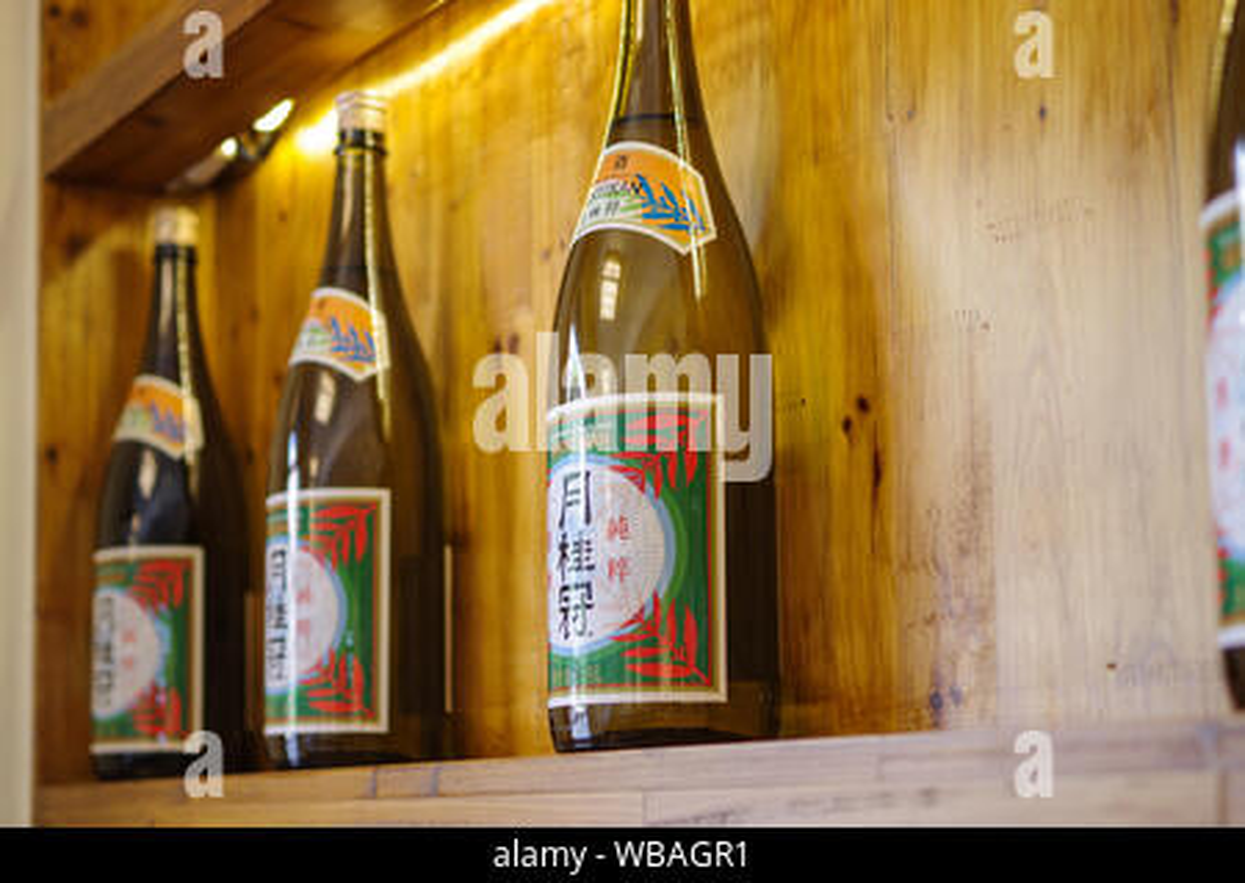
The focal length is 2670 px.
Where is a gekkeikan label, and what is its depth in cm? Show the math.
Position in the image: (637, 552)
Edges: (634, 701), (637, 397)
Span in the image = sqrt((637 - 634)**2 + (701 - 397)**2) = 304 px
Actual span ~ 14.5 cm
Distance = focal length * actual span / span in the image = 2670 * 14.5 / 304 = 127.4 cm
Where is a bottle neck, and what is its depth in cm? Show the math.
Position in the image: (358, 217)
Edges: (358, 294), (361, 131)
Span in the image = sqrt((361 - 358)**2 + (294 - 131)**2) = 163 px
Actual span ~ 10.0 cm
Distance = focal length * actual span / span in the image = 2670 * 10.0 / 163 = 163.8 cm
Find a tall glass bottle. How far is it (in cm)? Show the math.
Position in the image: (358, 502)
Edges: (352, 762), (358, 92)
Span in the image = sqrt((358 - 352)**2 + (762 - 92)**2) = 670 px
Actual span ~ 38.3 cm
Distance = focal length * actual span / span in the image = 2670 * 38.3 / 670 = 152.6 cm
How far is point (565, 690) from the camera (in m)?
1.28
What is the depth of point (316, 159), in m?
1.77
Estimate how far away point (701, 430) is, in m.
1.28
